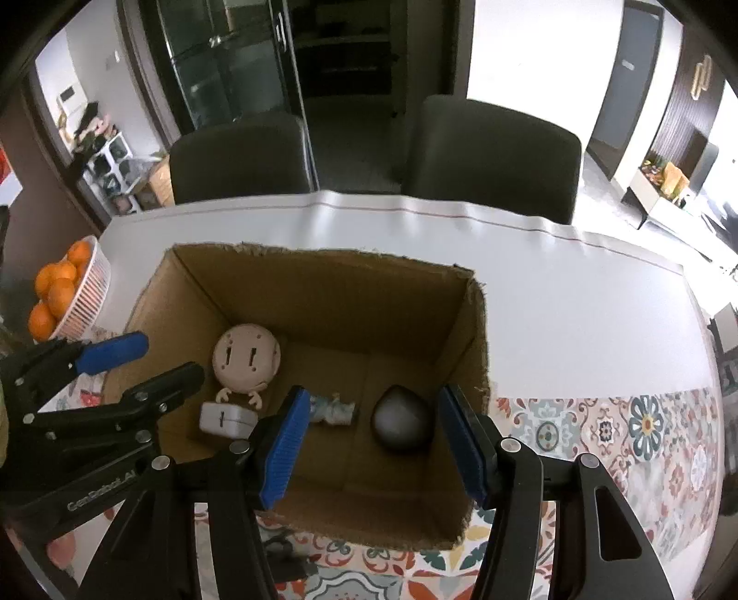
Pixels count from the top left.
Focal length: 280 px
Compute the depth of point [603, 200] in camera coordinates. In mm, please. Roughly is fine. Just the number. 1620
How far would I have to move to get from point [249, 189] to point [348, 296] in a straight line in mm? Roughly is fine. Just the number. 423
How far is point [423, 266] from where the picture was taken in mm? Roughly is fine. Just the number. 162
How far does point [395, 98] lie from the point of view of this shot in mm? Roughly is fine. Just the number. 1083
